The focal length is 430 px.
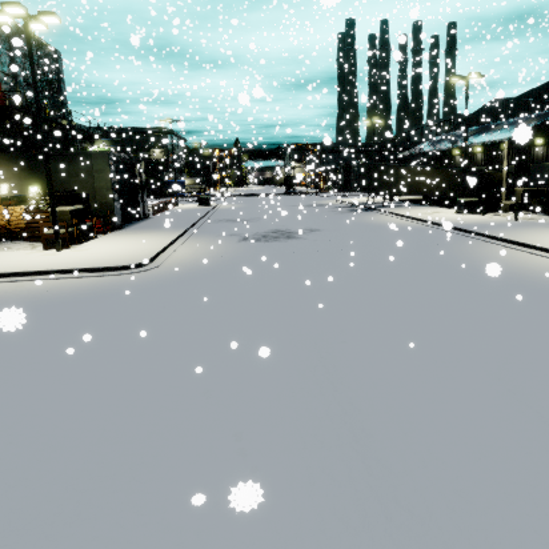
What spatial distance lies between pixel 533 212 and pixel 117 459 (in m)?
32.2

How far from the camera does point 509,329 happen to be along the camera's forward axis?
8.44 meters

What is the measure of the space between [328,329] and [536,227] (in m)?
18.2

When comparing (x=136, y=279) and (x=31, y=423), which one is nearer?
(x=31, y=423)

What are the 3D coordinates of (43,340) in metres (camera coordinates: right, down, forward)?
(-4.80, 1.36, 9.72)

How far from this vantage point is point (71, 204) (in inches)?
1065

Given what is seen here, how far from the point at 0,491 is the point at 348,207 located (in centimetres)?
4184

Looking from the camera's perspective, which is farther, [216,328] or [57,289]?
[57,289]

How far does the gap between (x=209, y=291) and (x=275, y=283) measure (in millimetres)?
2010

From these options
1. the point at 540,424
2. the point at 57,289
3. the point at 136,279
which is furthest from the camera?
the point at 136,279

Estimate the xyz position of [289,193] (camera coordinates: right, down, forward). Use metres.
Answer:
(3.22, -14.95, 78.07)

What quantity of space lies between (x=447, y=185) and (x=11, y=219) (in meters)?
33.8

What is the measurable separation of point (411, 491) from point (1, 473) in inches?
181

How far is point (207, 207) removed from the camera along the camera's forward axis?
48.4m

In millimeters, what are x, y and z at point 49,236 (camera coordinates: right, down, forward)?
(-10144, -1806, 20886)

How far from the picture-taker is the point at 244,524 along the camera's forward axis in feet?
13.9

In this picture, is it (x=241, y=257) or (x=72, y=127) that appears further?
(x=72, y=127)

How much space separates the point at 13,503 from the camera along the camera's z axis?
16.0ft

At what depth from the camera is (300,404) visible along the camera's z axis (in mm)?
6261

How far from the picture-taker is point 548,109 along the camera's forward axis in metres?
32.9

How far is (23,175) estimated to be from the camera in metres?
27.4

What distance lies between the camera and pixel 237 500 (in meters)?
1.75

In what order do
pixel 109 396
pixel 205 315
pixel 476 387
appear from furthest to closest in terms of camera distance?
pixel 205 315, pixel 109 396, pixel 476 387
